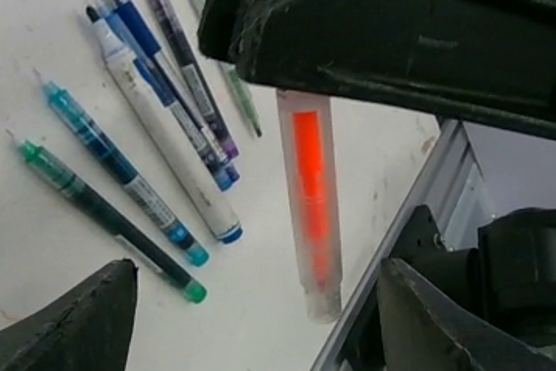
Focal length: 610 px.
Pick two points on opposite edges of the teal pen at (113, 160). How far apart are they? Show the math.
Real size ≈ 11.7 cm
Edges: (41, 79), (204, 262)
Apparent size = √((204 - 41)² + (262 - 79)²) = 245 px
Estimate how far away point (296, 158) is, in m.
0.11
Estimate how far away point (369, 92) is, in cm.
10.5
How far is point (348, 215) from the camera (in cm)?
46.1
